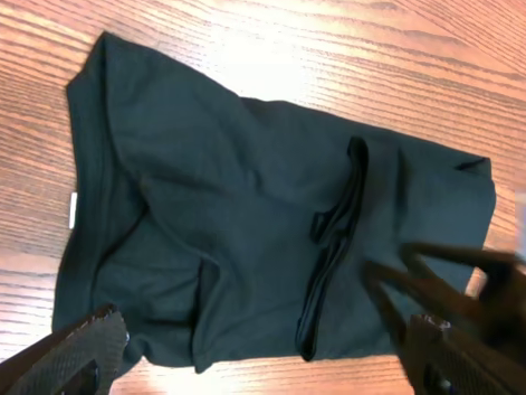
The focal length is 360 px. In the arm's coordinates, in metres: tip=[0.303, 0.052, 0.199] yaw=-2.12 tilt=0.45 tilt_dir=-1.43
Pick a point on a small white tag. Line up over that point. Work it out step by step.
Small white tag: pixel (73, 210)
Going straight down, the gripper lands at: (174, 195)
Error right in the image ≈ -0.072 m
Error up in the image ≈ -0.009 m
Image right, in the arm's axes = (cos(yaw), sin(yaw)) = (cos(-2.12), sin(-2.12)) = (-0.522, -0.853)
Image up, in the arm's axes = (-sin(yaw), cos(yaw)) = (0.853, -0.522)
Move = error right × image right + error up × image up = -0.072 × (-0.522, -0.853) + (-0.009) × (0.853, -0.522) = (0.030, 0.066) m
New position = tip + move = (0.303, 0.052) + (0.030, 0.066) = (0.333, 0.118) m
Distance to move = √(0.030² + 0.066²) = 0.072 m
Lined up to begin with (within 0.02 m)? 0.072 ≥ 0.02, so no
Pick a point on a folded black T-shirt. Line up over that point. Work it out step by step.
Folded black T-shirt: pixel (241, 216)
Going straight down, the gripper lands at: (174, 195)
Error right in the image ≈ 0.055 m
Error up in the image ≈ -0.021 m
Image right, in the arm's axes = (cos(yaw), sin(yaw)) = (cos(-2.12), sin(-2.12)) = (-0.522, -0.853)
Image up, in the arm's axes = (-sin(yaw), cos(yaw)) = (0.853, -0.522)
Move = error right × image right + error up × image up = 0.055 × (-0.522, -0.853) + (-0.021) × (0.853, -0.522) = (-0.047, -0.036) m
New position = tip + move = (0.303, 0.052) + (-0.047, -0.036) = (0.256, 0.016) m
Distance to move = √((-0.047)² + (-0.036)²) = 0.059 m
Lined up to begin with (within 0.02 m)? 0.059 ≥ 0.02, so no
